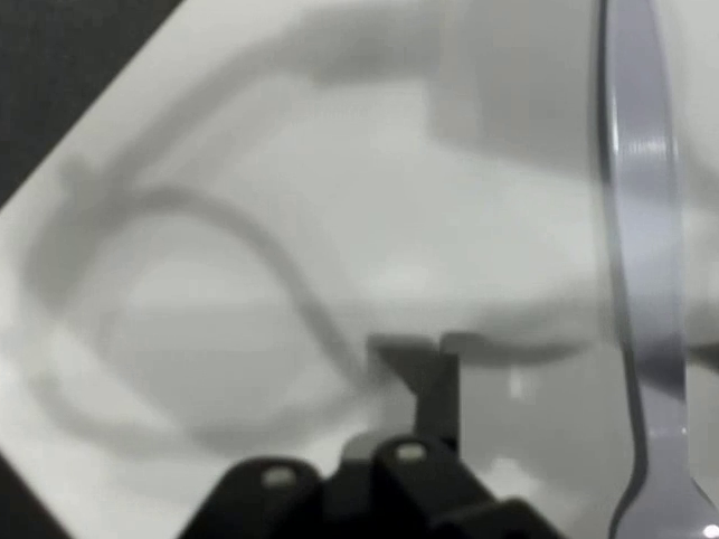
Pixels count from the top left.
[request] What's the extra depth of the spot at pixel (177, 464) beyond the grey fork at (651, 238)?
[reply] 4.2 cm
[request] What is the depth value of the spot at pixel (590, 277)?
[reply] 16.5 cm
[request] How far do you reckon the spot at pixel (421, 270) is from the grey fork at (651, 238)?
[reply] 4.8 cm
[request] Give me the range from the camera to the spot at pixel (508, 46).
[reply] 15.7 cm
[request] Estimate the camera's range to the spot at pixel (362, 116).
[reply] 16.7 cm
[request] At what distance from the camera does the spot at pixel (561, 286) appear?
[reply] 16.7 cm
